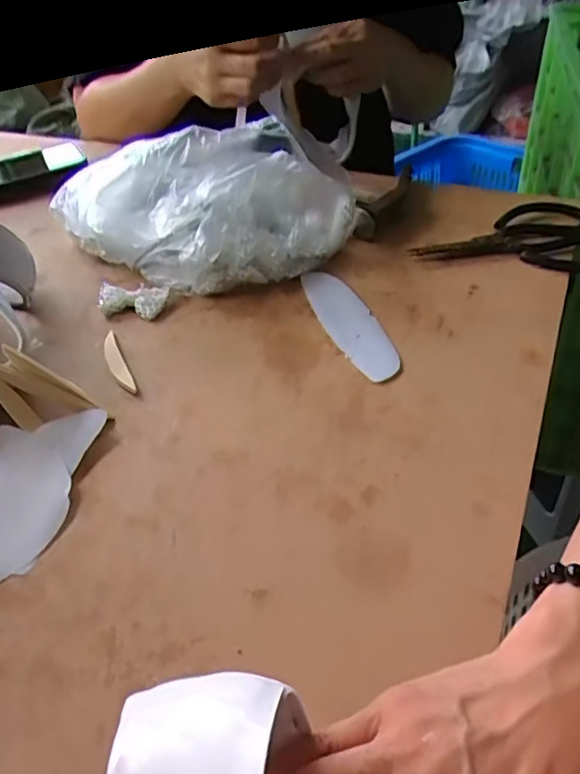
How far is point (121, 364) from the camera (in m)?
0.433
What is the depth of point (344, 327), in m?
0.464
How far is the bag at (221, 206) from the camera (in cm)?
49.8
